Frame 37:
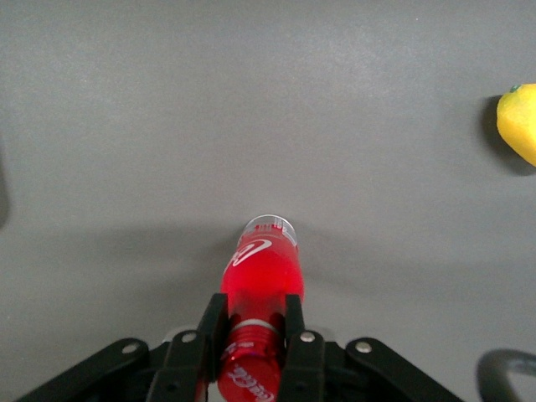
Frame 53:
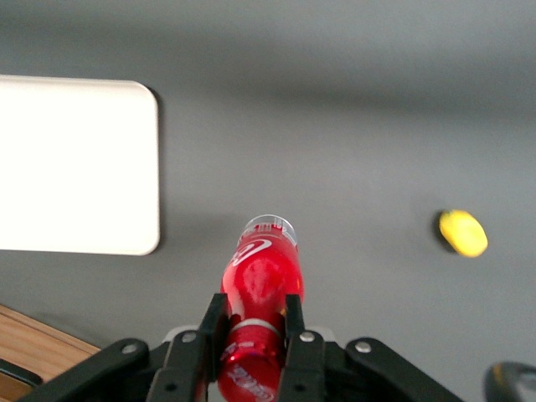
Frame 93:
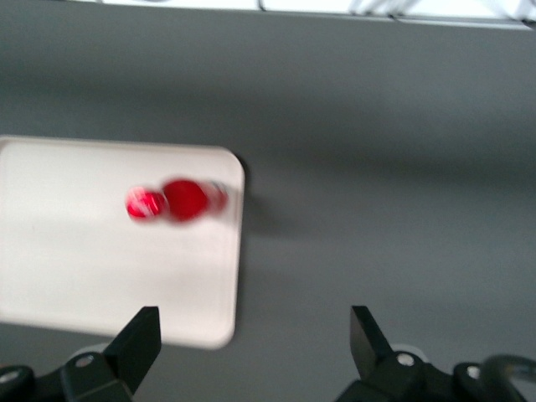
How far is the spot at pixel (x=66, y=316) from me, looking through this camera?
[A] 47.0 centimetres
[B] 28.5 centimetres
A
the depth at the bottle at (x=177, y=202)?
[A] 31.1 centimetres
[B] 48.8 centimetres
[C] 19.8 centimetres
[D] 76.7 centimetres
A
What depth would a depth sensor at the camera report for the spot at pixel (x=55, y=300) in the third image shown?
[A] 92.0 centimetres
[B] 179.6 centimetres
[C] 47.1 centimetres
C
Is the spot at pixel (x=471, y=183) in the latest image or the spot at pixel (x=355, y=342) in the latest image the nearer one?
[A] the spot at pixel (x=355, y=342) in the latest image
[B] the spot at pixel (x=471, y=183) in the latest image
A
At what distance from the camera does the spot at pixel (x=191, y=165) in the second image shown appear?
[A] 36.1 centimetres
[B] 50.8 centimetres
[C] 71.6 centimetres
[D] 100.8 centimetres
B
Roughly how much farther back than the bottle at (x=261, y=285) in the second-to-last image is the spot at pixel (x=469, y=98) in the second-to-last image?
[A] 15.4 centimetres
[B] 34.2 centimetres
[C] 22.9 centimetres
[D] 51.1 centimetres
B
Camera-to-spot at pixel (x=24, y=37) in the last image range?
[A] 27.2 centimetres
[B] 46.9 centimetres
B
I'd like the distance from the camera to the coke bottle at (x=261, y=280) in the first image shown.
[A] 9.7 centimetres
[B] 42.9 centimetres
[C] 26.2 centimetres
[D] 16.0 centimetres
D
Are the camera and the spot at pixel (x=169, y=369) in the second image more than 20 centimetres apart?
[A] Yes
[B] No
B
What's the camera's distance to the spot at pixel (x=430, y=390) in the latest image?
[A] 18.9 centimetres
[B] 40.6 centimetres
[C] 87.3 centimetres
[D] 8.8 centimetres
D
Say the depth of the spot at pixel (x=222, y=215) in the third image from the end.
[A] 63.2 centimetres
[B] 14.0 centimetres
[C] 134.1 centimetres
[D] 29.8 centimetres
D
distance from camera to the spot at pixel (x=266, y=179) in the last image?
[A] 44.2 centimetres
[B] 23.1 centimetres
A
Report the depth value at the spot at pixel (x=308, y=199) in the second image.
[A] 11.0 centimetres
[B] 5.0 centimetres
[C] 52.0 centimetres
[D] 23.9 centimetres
C
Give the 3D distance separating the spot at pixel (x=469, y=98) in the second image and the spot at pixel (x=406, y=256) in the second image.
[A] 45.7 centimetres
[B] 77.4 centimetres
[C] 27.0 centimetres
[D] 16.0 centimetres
C
